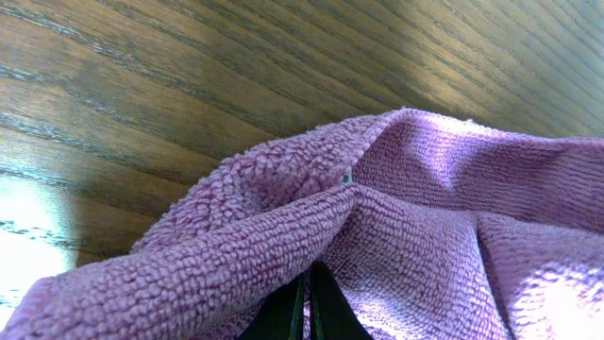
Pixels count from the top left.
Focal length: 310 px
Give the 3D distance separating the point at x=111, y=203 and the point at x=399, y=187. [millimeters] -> 86
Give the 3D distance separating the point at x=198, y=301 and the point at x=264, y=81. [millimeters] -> 57
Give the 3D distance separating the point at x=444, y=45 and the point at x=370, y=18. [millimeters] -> 34
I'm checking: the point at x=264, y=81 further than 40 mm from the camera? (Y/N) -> Y.
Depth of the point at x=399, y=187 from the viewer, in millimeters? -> 106
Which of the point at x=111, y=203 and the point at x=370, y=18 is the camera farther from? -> point at x=370, y=18
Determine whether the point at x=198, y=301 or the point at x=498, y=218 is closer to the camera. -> point at x=198, y=301
